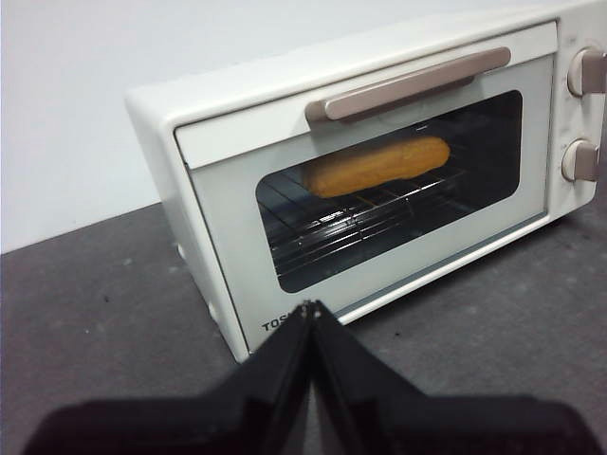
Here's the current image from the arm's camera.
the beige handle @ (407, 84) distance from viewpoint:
24.0 cm
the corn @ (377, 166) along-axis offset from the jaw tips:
25.5 cm
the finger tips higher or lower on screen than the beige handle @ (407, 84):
Lower
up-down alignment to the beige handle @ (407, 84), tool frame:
6.2 cm up
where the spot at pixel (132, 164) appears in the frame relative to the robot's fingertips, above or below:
Above
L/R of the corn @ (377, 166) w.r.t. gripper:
Right
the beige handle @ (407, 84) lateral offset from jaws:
5.3 cm right
